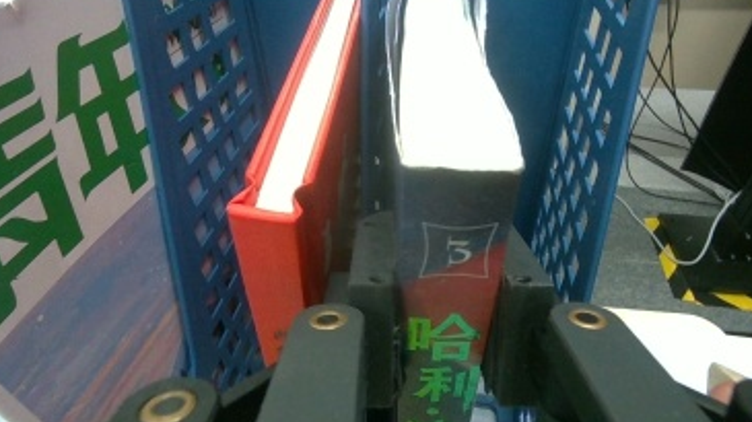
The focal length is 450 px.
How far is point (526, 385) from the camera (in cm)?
8.2
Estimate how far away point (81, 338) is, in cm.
14.7
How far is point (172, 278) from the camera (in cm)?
19.2
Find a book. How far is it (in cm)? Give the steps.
Pixel: (470, 200)
Endpoints: (395, 219), (511, 217)
Span in the image = sqrt((511 - 395)^2 + (219 - 217)^2) = 116 px
Actual span: about 1.8 cm
Depth = focal length * actual span / span in the image = 450 * 1.8 / 116 = 7.0 cm
